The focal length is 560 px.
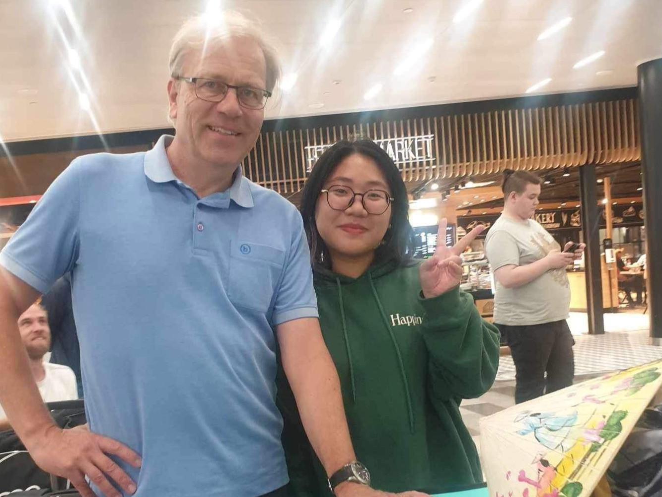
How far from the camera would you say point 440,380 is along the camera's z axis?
125cm

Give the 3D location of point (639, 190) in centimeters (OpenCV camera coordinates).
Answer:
(780, -148, 1426)

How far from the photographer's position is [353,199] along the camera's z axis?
1.31 m

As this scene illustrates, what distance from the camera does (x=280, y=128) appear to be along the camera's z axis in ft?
27.5

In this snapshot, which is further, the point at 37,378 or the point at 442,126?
the point at 442,126

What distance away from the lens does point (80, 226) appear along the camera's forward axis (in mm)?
974

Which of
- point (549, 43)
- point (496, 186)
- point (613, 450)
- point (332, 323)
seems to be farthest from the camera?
point (496, 186)

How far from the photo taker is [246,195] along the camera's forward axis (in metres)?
1.11

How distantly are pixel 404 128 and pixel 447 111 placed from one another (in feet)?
2.25

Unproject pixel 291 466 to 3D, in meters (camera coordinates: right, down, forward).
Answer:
(-0.08, 0.47, 1.20)

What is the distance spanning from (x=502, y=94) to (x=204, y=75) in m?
7.82

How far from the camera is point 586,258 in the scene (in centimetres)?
852

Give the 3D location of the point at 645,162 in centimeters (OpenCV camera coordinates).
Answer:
(393, -108, 704)

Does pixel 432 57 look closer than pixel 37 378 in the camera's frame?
No

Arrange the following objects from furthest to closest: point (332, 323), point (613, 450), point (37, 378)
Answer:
point (37, 378) → point (332, 323) → point (613, 450)

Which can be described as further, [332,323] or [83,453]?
[332,323]

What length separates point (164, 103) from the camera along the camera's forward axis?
22.6 ft

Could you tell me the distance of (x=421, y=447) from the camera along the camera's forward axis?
47.5 inches

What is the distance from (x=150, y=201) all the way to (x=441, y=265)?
2.05ft

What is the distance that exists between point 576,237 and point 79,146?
11475mm

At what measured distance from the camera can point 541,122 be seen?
8.47 m

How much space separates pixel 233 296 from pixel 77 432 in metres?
0.35

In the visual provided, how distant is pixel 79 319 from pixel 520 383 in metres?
2.75
